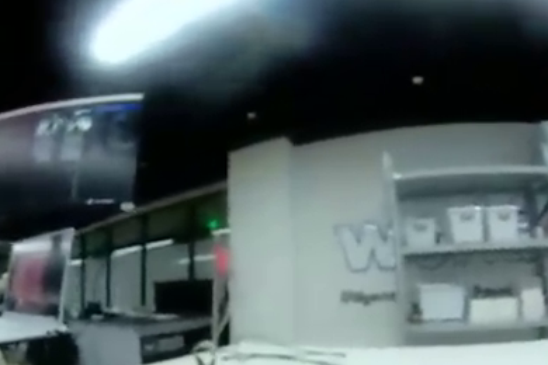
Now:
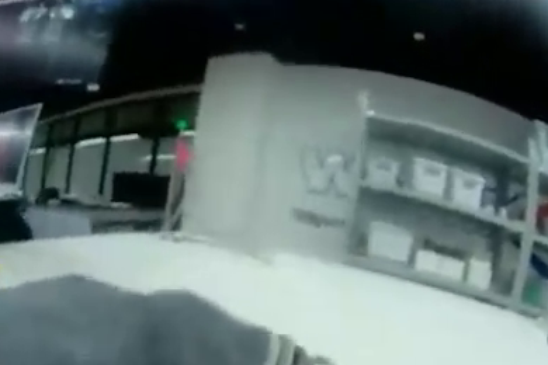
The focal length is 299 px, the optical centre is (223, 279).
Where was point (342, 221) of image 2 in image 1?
[391, 293]
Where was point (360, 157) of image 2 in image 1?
[397, 225]
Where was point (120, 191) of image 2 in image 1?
[162, 301]
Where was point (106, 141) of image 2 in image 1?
[141, 248]
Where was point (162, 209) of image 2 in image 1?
[209, 315]
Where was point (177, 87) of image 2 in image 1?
[205, 187]
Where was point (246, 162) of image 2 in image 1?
[286, 253]
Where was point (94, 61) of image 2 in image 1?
[122, 175]
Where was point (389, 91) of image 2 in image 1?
[405, 146]
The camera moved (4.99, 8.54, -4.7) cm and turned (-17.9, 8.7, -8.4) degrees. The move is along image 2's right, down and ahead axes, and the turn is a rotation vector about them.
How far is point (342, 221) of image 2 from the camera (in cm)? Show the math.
In image 1: (391, 293)
Lens distortion: too large to triangulate
Depth by eye: about 259.6 cm
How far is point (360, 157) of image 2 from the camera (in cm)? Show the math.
In image 1: (397, 225)
Lens distortion: too large to triangulate
Depth by eye: about 188.8 cm
